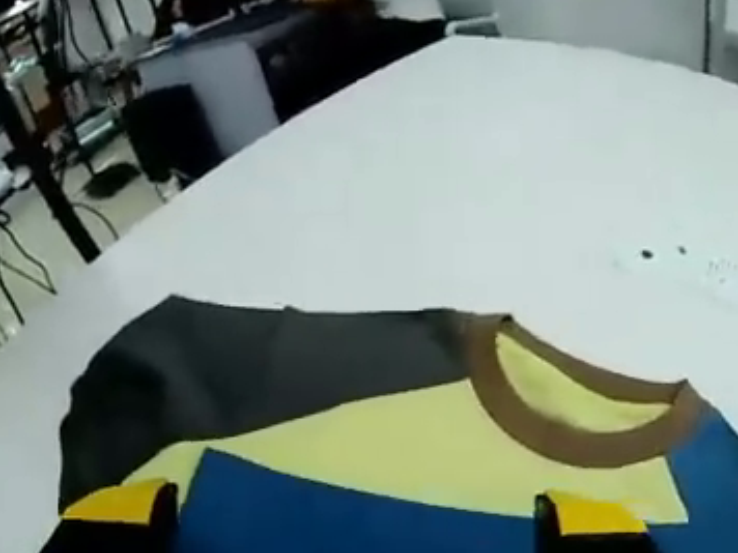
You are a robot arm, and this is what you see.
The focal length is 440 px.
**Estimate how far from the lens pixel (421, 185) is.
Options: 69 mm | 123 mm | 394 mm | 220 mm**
394 mm

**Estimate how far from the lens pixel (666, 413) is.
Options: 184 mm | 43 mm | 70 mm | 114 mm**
184 mm

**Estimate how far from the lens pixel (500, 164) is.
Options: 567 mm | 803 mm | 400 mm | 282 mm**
400 mm

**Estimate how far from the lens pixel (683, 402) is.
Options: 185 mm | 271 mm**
185 mm

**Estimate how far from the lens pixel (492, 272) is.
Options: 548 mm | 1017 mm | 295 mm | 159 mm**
295 mm

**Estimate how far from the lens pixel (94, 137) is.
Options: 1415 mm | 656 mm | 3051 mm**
3051 mm

